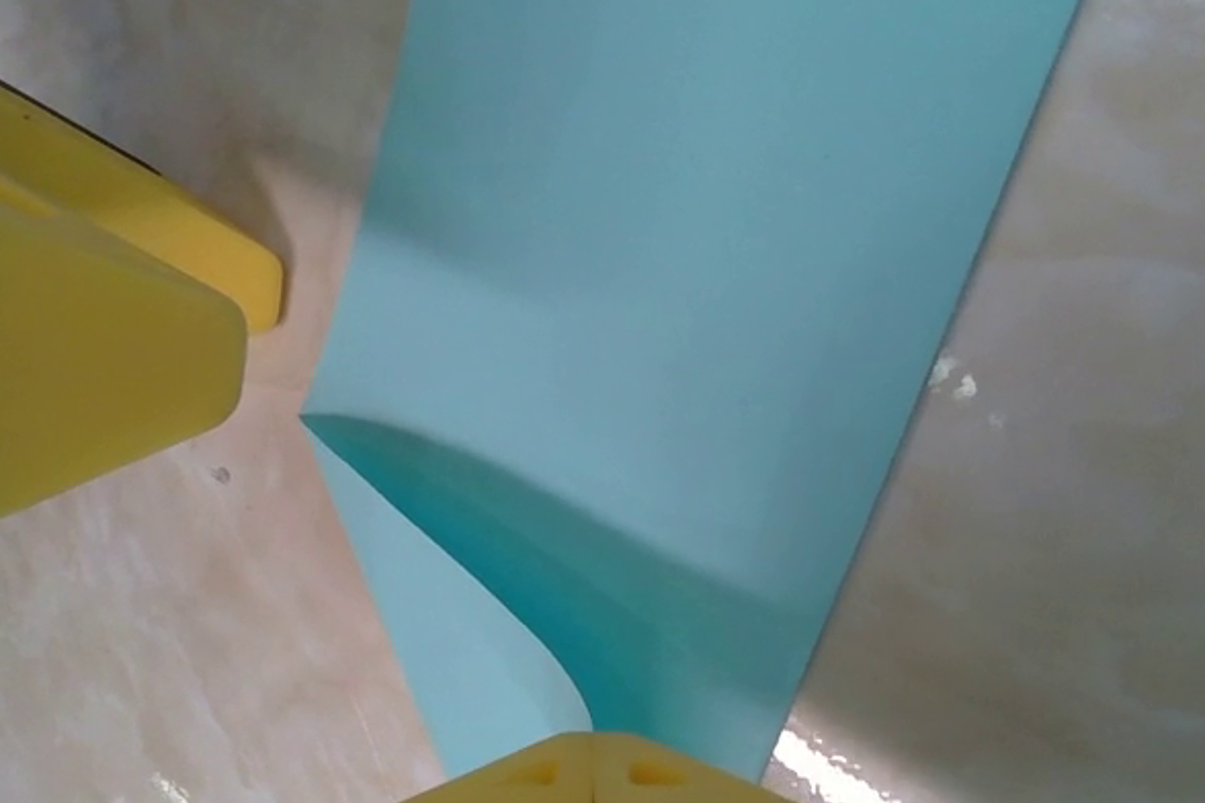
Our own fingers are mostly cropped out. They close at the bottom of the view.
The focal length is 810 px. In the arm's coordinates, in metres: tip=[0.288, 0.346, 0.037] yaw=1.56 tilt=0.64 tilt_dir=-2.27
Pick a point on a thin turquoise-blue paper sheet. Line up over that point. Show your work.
Thin turquoise-blue paper sheet: pixel (681, 205)
Where the gripper would land: (692, 700)
Gap right in the picture ≈ -0.001 m
Gap up in the picture ≈ 0.071 m
Picture right, in the arm's axes = (cos(yaw), sin(yaw)) = (cos(1.56), sin(1.56)) = (0.011, 1.000)
Picture up, in the arm's axes = (-sin(yaw), cos(yaw)) = (-1.000, 0.011)
Move = gap right * picture right + gap up * picture up = -0.001 * (0.011, 1.000) + 0.071 * (-1.000, 0.011) = (-0.071, 0.000) m
Goal = tip + move = (0.288, 0.346) + (-0.071, 0.000) = (0.217, 0.346) m
Length of the move = sqrt((-0.071)^2 + 0.000^2) = 0.071 m
Already lined up (within 0.02 m)? 0.071 >= 0.02, so no
